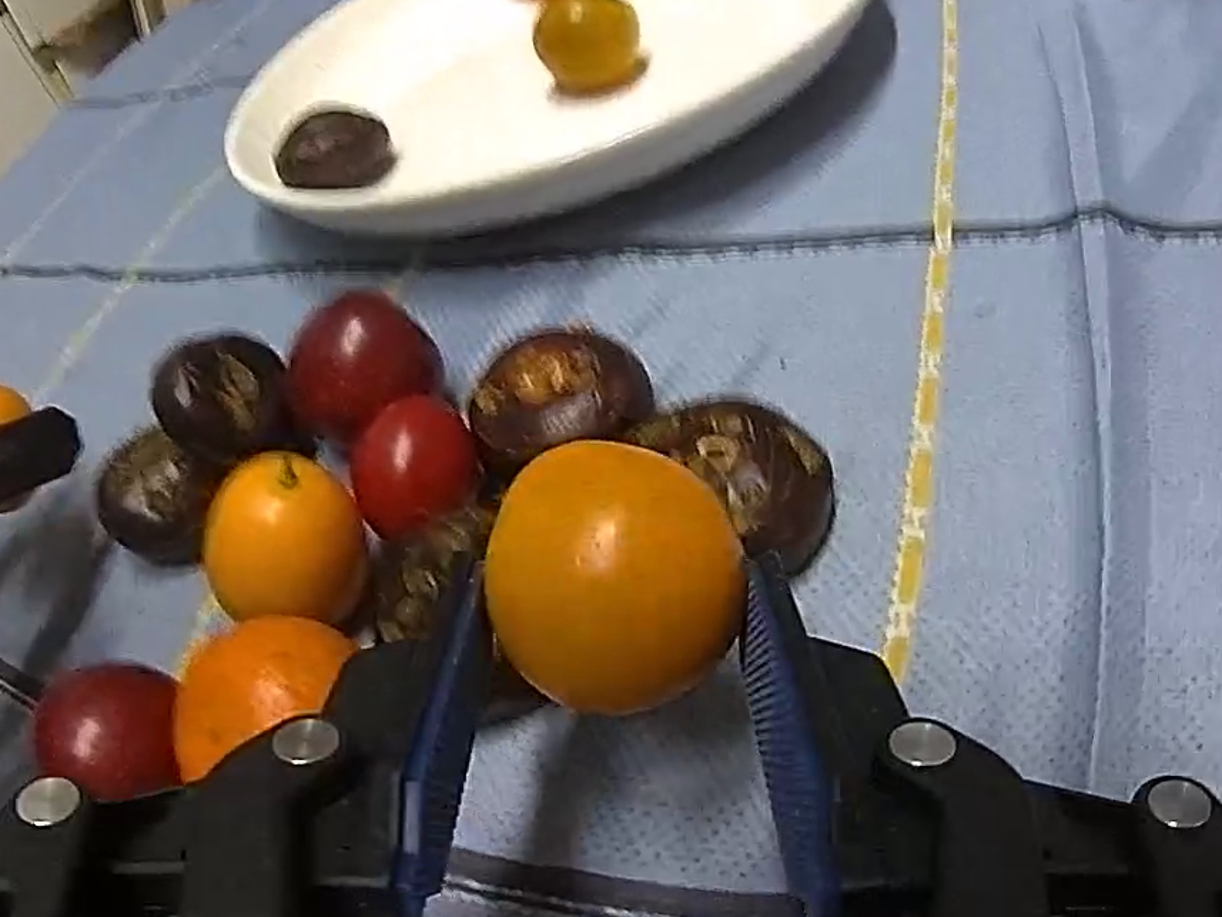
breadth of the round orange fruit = 36 mm
